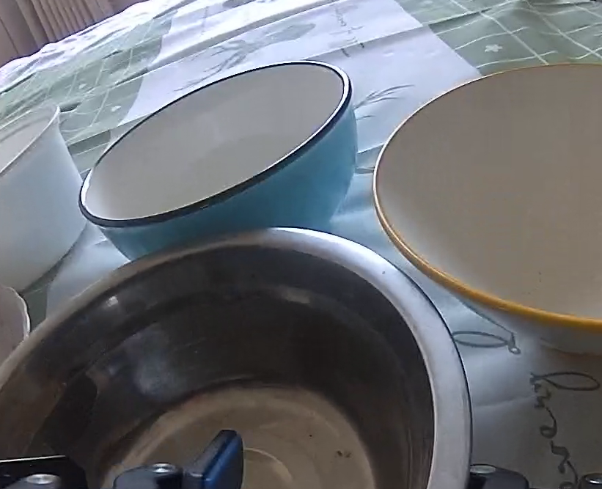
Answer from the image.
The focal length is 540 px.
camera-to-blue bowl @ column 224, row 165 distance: 30 cm
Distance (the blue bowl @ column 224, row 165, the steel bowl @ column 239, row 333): 15 cm
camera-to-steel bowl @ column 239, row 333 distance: 17 cm
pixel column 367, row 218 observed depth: 27 cm
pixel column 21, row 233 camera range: 31 cm
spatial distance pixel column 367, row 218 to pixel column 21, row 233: 21 cm
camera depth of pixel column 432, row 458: 9 cm
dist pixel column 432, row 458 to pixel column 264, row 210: 13 cm
